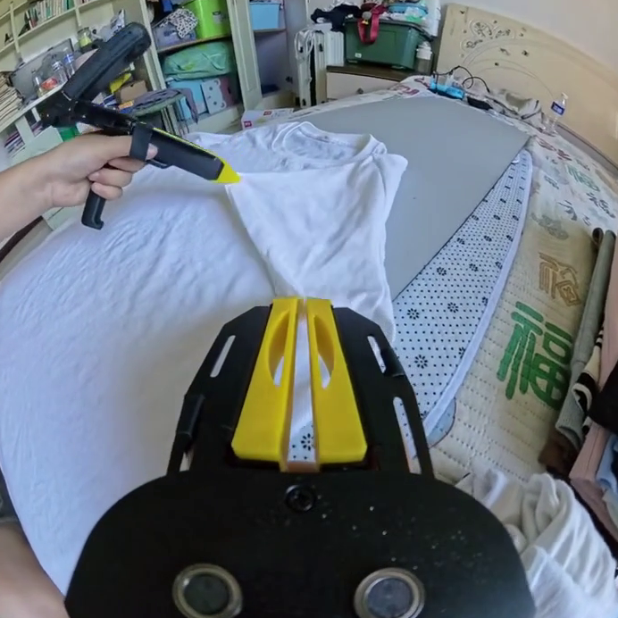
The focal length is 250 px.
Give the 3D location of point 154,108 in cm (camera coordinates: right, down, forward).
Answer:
(-121.9, -158.1, 140.4)

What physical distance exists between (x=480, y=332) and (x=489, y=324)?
0.029 m

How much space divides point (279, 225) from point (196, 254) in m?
0.144

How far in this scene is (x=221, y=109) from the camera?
2.498 m

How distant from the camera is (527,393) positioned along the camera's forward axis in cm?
24.6

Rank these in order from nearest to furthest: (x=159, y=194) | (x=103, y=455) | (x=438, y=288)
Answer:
1. (x=103, y=455)
2. (x=438, y=288)
3. (x=159, y=194)

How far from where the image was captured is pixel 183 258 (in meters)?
0.377

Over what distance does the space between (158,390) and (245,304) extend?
0.154m

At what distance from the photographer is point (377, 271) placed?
0.332 metres

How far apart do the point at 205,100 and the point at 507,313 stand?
3.554m

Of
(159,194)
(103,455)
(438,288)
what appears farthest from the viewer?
(159,194)

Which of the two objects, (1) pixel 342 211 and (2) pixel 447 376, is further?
(1) pixel 342 211

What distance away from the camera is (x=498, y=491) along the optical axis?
139mm

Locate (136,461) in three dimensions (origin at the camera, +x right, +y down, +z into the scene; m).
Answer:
(-0.196, 0.173, 0.218)

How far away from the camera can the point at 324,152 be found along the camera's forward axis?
55.7cm

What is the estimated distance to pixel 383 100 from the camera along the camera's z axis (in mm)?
984

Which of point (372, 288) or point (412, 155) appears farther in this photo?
point (412, 155)

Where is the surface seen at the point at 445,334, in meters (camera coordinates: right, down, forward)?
(0.170, 0.032, 0.290)

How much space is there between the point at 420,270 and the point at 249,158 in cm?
49.8

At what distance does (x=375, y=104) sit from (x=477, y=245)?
3.233 feet

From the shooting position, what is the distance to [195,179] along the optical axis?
0.524 m

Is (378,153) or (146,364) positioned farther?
(378,153)

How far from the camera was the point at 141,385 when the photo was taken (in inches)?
10.48
